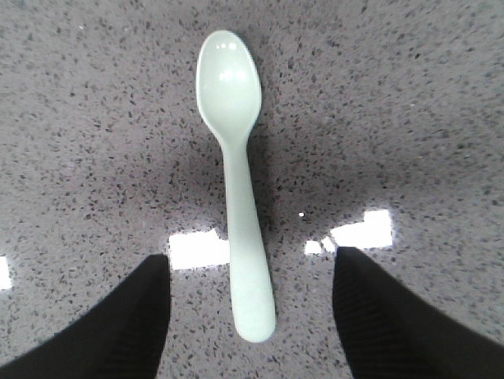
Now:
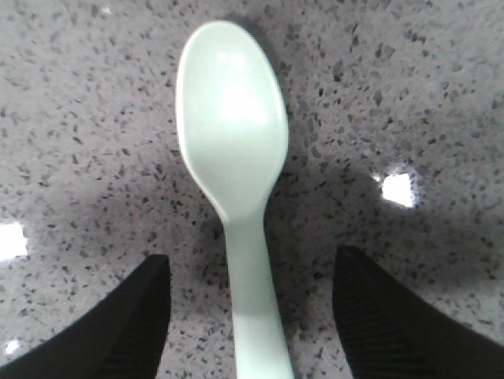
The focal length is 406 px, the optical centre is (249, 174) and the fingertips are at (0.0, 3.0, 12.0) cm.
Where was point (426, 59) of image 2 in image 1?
[340, 56]
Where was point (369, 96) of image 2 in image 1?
[309, 77]
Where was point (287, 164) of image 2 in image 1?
[261, 117]
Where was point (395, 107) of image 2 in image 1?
[323, 84]
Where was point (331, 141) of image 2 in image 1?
[287, 104]
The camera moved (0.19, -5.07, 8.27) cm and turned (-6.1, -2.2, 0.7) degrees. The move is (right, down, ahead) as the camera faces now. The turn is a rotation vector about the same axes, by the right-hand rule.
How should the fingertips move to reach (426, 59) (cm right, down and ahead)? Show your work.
In image 1: (340, 56)
Lens distortion: small
Without the rotation = (340, 56) rotated by (6.1, 2.2, -0.7) degrees = (359, 5)
Parallax in x = 359 − 426 = -67 px
Pixels from centre = 359 − 249 = 110 px
Depth = (focal length × move right − pixels from centre × move ahead) / parallax = (406 × 0.19 − 110 × 8.27) / (-67) = (77.14 − 909.7) / (-67) = -832.56 / (-67) = 12.4 cm
Right of the camera = (x − centre x) × depth / focal length = (426 − 249) × 12.4 / 406 = 5.4 cm
Down from the camera = (y − centre y) × depth / focal length = (59 − 174) × 12.4 / 406 = -3.5 cm
Offset = (right, down, depth) − fingertips = (5.4, -3.5, 12.4) − (0.0, 3.0, 12.0) = (5.4, -6.5, 0.4) cm
Would the fingertips close on that exact spot? no
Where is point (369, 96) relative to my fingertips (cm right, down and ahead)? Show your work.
In image 1: (309, 77)
Lens distortion: small
Without the rotation = (309, 77) rotated by (6.1, 2.2, -0.7) degrees = (326, 28)
Parallax in y = 28 − 96 = -68 px
Pixels from centre = 28 − 174 = -146 px
Depth = (focal length × move down − pixels from centre × move ahead) / parallax = (406 × (-5.07) − (-146) × 8.27) / (-68) = (-2058.42 − (-1207.42)) / (-68) = -851 / (-68) = 12.5 cm
Right of the camera = (x − centre x) × depth / focal length = (369 − 249) × 12.5 / 406 = 3.7 cm
Down from the camera = (y − centre y) × depth / focal length = (96 − 174) × 12.5 / 406 = -2.4 cm
Offset = (right, down, depth) − fingertips = (3.7, -2.4, 12.5) − (0.0, 3.0, 12.0) = (3.7, -5.4, 0.5) cm
Would the fingertips close on that exact spot? no
